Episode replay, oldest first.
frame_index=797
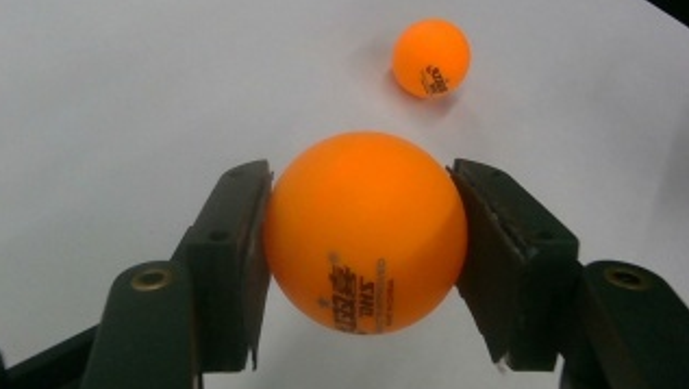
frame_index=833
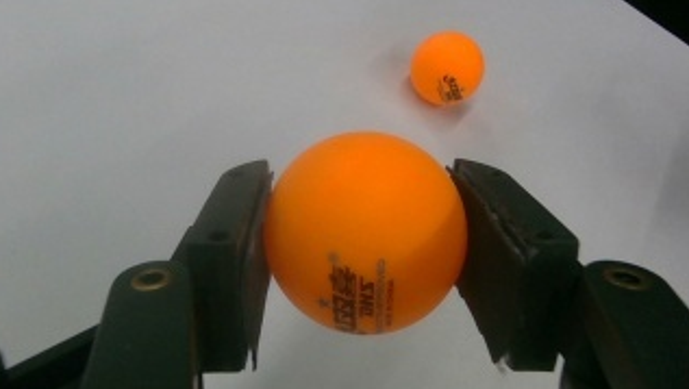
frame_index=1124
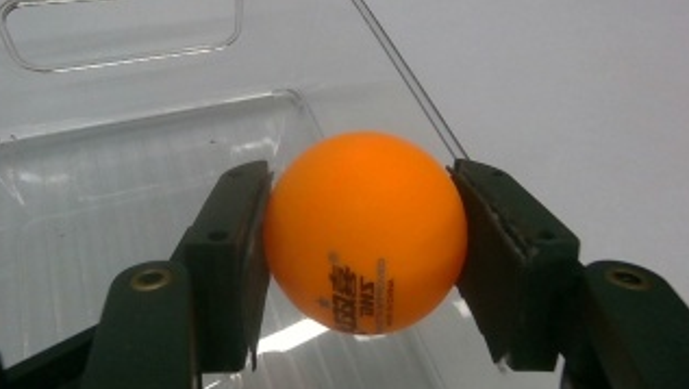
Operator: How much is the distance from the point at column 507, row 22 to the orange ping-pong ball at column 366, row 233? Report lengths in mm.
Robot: 295 millimetres
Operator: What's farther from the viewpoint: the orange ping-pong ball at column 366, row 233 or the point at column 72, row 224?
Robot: the point at column 72, row 224
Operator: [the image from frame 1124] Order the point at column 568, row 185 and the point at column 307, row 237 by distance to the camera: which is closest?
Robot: the point at column 307, row 237
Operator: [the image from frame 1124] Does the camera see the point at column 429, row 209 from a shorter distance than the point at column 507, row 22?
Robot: yes
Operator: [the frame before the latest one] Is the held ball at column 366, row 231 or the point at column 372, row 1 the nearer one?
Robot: the held ball at column 366, row 231
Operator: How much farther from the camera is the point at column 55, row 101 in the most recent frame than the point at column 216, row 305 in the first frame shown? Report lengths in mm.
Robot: 136 millimetres
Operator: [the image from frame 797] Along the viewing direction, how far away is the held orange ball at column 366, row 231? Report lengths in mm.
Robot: 69 millimetres
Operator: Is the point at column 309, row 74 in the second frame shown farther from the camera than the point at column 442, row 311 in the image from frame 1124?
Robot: yes
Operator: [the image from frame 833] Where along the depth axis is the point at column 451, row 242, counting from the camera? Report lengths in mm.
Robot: 78 millimetres
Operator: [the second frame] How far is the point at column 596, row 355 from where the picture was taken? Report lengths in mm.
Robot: 64 millimetres
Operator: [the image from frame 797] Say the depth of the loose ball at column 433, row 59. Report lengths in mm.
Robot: 229 millimetres
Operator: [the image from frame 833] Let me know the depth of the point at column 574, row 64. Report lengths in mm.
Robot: 347 millimetres
